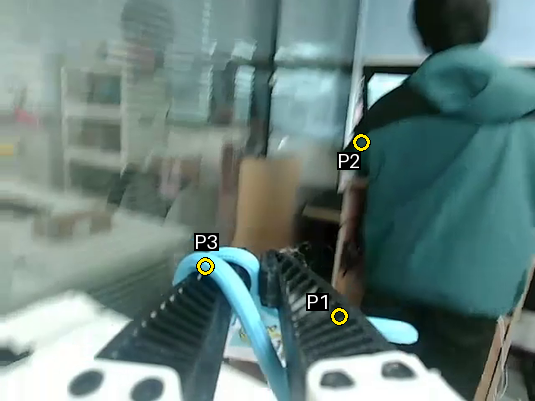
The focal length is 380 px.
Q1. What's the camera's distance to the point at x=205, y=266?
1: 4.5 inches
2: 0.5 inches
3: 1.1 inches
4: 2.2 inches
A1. 1

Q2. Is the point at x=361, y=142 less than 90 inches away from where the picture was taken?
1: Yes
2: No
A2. 1

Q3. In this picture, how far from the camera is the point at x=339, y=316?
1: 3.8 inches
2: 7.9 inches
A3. 1

